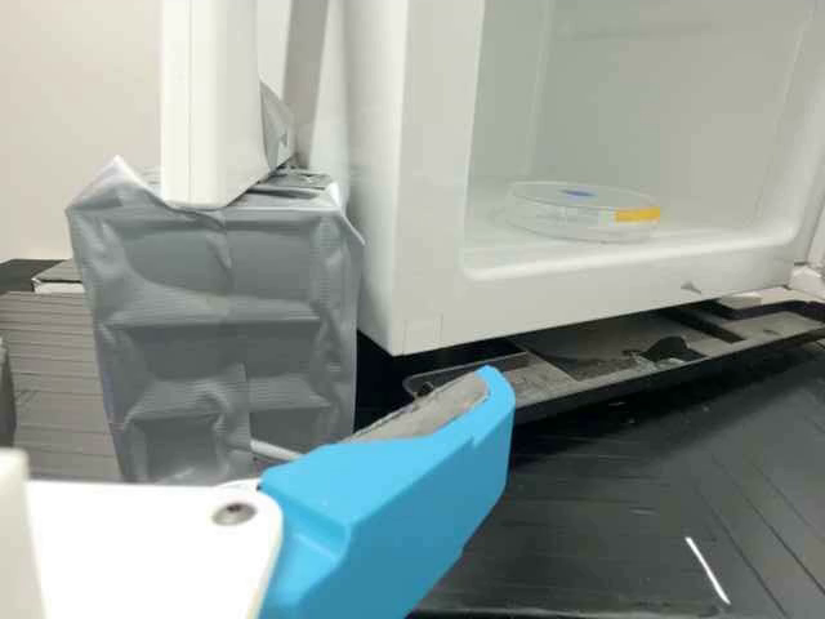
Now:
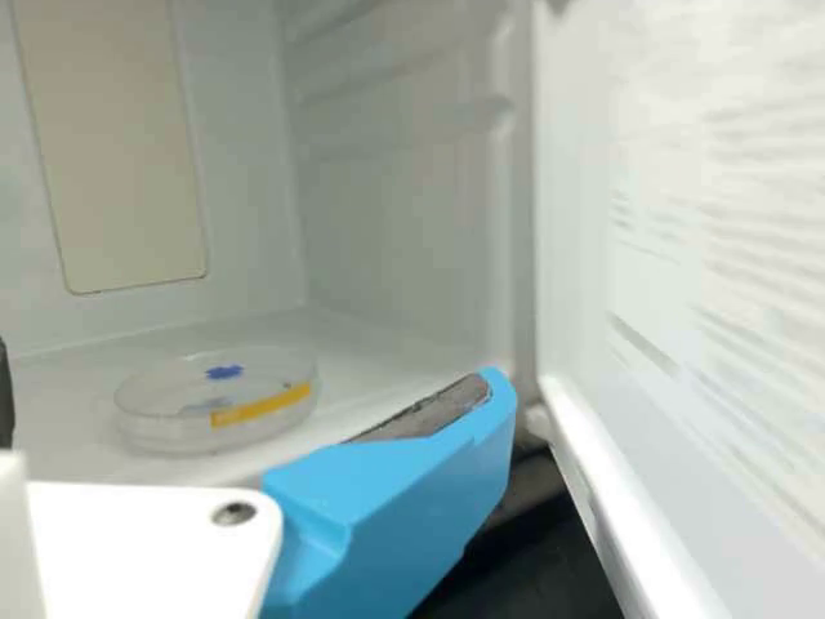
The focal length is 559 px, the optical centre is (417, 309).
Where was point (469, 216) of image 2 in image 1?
[786, 86]
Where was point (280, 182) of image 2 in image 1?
[537, 50]
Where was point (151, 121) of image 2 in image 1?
out of view
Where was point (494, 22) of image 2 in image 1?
out of view
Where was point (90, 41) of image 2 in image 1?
out of view
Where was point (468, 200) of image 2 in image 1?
[789, 72]
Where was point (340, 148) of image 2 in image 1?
[624, 21]
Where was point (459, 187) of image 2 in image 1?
[780, 61]
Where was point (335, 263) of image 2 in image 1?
[582, 131]
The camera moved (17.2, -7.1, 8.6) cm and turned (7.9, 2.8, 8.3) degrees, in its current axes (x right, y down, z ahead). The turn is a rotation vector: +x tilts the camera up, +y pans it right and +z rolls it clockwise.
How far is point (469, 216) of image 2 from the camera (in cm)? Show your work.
In image 1: (786, 86)
Lens distortion: small
With the camera's turn undone = (786, 86) rotated by (-7.9, -2.8, -8.3) degrees = (704, 132)
Disparity in x = 704 - 469 = 235 px
Pixels from centre = 704 - 417 = 287 px
Depth = (focal length * move right - pixels from centre * move ahead) / disparity = (559 * 17.2 - 287 * 8.6) / 235 = (9614.8 - 2468.2) / 235 = 7146.6 / 235 = 30.4 cm
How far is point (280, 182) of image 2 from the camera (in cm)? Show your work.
In image 1: (537, 50)
Lens distortion: small
With the camera's turn undone = (537, 50) rotated by (-7.9, -2.8, -8.3) degrees = (472, 128)
Disparity in x = 472 - 280 = 192 px
Pixels from centre = 472 - 417 = 55 px
Depth = (focal length * move right - pixels from centre * move ahead) / disparity = (559 * 17.2 - 55 * 8.6) / 192 = (9614.8 - 473) / 192 = 9141.8 / 192 = 47.6 cm
